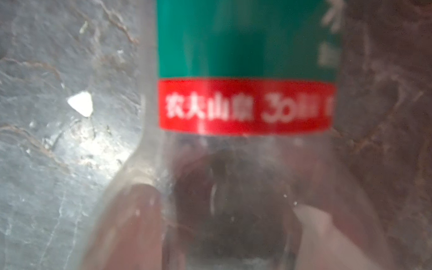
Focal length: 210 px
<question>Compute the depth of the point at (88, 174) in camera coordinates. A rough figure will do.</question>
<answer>86 mm.</answer>
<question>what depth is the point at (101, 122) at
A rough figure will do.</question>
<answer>82 mm.</answer>
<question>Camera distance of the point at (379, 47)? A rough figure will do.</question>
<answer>77 mm.</answer>
